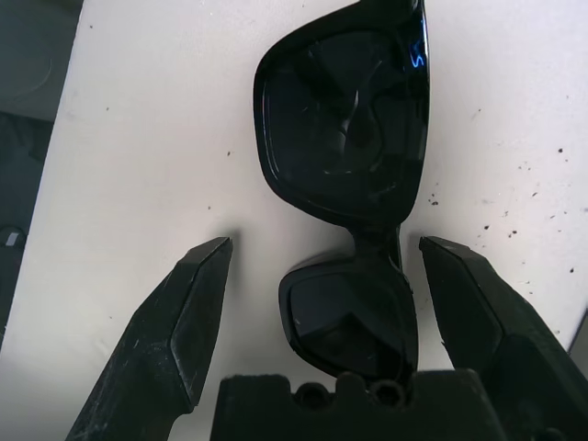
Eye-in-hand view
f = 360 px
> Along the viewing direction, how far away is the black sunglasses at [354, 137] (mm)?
In this image, the depth of the black sunglasses at [354, 137] is roughly 110mm.
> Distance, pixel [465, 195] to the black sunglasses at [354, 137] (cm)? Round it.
Straight-line distance, pixel [465, 195] to the black sunglasses at [354, 137]: 5cm.
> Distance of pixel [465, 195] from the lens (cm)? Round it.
The estimated depth of pixel [465, 195] from the camera is 13cm.
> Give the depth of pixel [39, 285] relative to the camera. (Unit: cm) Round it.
Seen from the camera, pixel [39, 285] lies at a depth of 14cm.
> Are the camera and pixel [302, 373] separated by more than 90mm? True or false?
true
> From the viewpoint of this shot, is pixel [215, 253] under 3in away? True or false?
false
